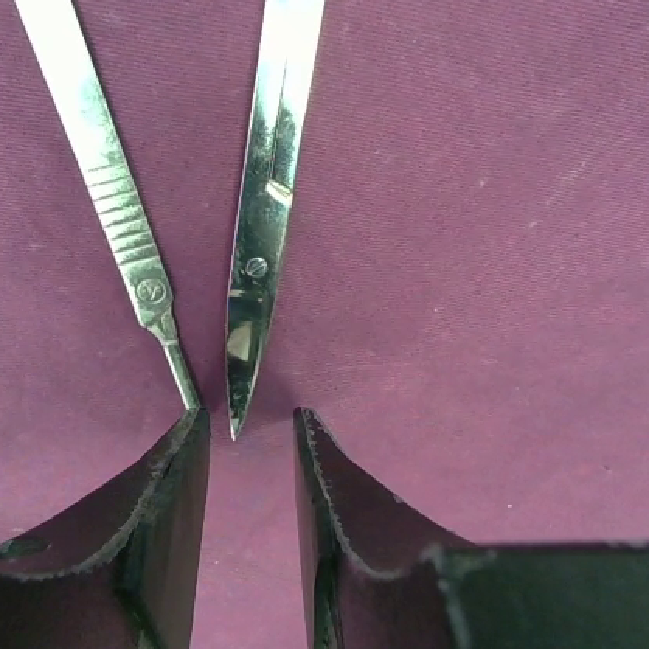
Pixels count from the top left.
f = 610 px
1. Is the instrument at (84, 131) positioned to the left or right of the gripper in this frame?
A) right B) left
B
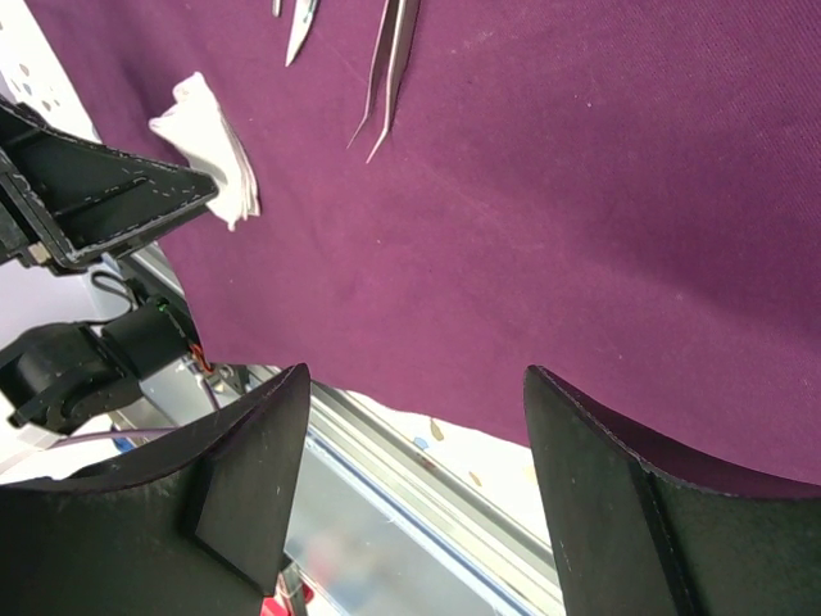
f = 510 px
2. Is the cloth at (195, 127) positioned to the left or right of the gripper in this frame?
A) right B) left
B
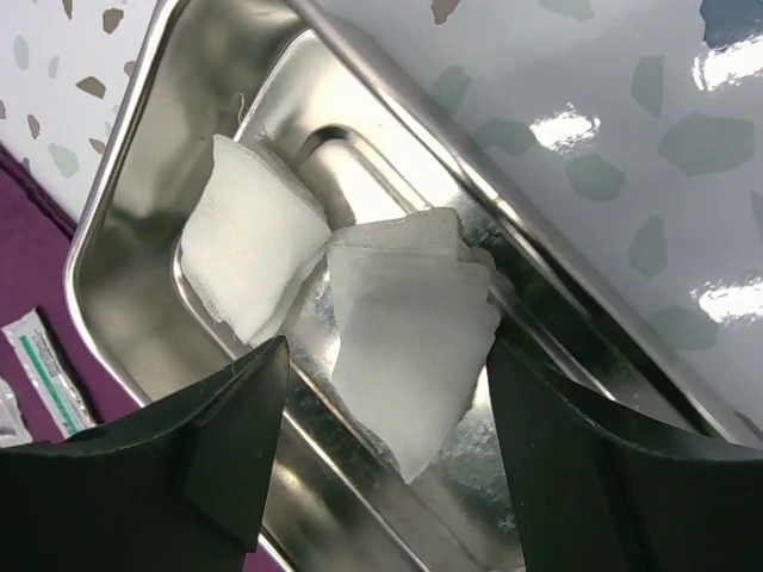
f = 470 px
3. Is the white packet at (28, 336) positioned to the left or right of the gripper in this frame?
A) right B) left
B
